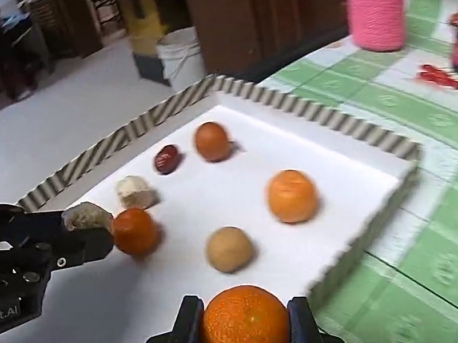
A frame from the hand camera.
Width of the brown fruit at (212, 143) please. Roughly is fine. About 1 inch.
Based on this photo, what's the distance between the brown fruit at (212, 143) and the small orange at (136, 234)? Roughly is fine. About 4 inches.
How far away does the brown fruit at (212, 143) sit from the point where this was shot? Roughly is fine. About 11 inches.
